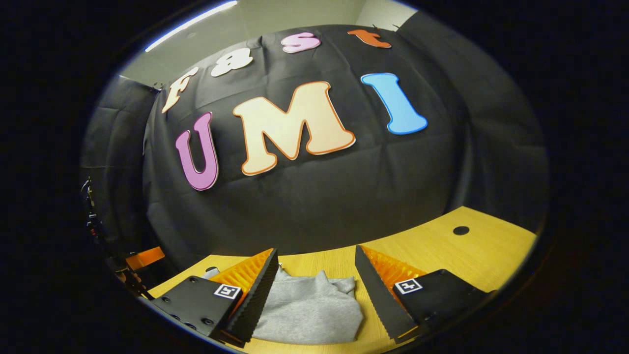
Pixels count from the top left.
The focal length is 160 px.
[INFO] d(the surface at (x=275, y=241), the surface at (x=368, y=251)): 480 mm
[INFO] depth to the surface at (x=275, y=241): 526 mm
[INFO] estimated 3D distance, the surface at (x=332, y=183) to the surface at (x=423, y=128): 414 mm
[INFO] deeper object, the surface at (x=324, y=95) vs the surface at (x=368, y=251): The surface at (x=324, y=95)
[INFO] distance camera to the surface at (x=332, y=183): 485 mm
